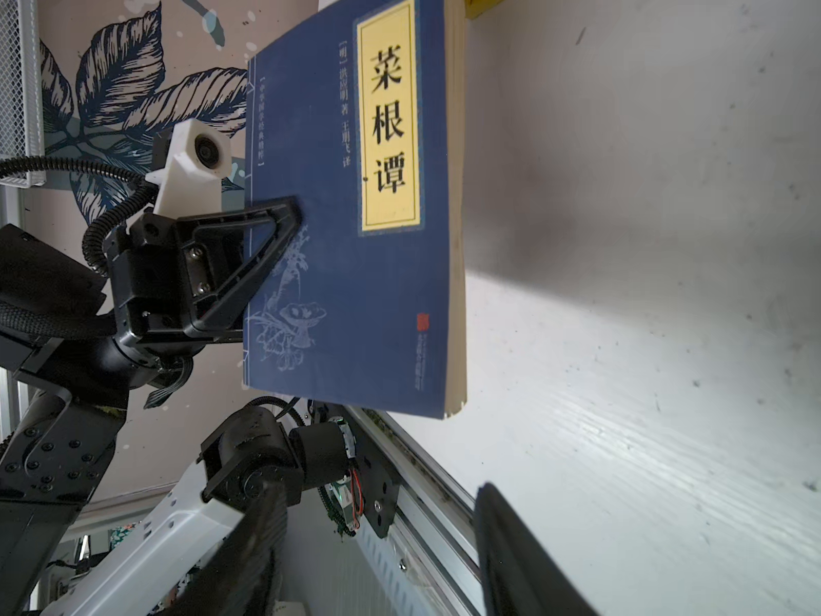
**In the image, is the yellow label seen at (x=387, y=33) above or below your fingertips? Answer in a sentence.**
In the image, the yellow label seen at (x=387, y=33) is above the fingertips.

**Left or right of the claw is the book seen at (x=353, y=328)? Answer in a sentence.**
The lateral correction needed for the book seen at (x=353, y=328) is to the left.

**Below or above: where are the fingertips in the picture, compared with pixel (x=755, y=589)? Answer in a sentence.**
In the picture, the fingertips are above pixel (x=755, y=589).

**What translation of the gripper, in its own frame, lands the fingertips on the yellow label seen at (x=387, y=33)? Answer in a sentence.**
The TCP reaches the yellow label seen at (x=387, y=33) after a tool-frame translation of 5 mm to the right, 119 mm up and 128 mm forward.

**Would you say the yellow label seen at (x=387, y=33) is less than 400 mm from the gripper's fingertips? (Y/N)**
Y.

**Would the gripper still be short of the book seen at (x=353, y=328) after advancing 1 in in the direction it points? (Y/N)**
Y.

